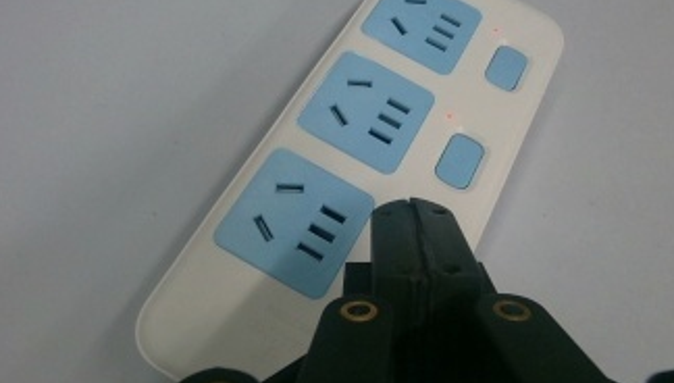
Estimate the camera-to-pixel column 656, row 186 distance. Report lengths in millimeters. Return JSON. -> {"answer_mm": 172}
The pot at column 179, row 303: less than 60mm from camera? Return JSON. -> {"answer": null}
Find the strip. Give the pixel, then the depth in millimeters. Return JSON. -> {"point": [363, 134], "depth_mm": 139}
